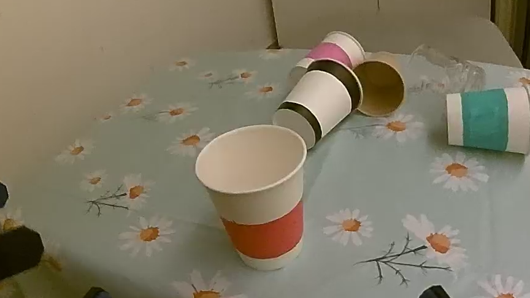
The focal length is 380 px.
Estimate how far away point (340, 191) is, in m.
0.34
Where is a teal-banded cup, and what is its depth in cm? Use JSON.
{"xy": [497, 117], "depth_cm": 30.4}
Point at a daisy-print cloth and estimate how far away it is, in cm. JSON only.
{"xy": [405, 211], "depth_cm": 30.4}
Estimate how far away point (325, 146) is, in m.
0.40
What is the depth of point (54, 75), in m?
0.76
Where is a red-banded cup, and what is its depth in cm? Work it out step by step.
Pixel: (252, 170)
Opposite edges: (246, 264), (252, 126)
Span in pixels = √((252 - 246)² + (264 - 126)²) = 138 px
Actual span ≈ 10.2 cm
Distance from the camera = focal length × actual span / span in pixels = 380 × 10.2 / 138 = 28.1 cm
